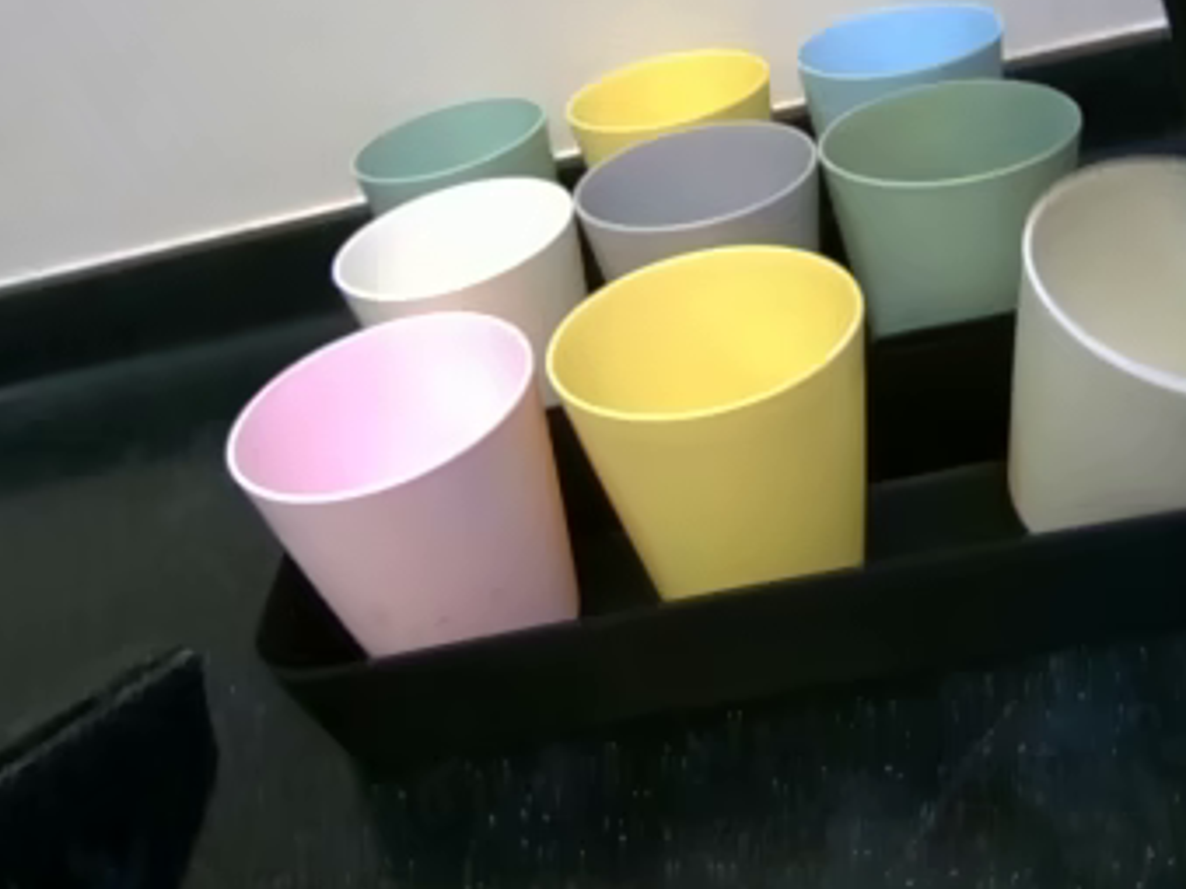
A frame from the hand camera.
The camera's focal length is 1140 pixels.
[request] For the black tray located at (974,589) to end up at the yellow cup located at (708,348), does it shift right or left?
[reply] left
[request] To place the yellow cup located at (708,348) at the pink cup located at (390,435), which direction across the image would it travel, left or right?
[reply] left
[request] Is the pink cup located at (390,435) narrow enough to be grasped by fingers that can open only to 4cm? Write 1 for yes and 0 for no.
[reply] 0
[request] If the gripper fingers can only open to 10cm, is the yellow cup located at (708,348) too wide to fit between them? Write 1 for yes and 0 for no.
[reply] 0
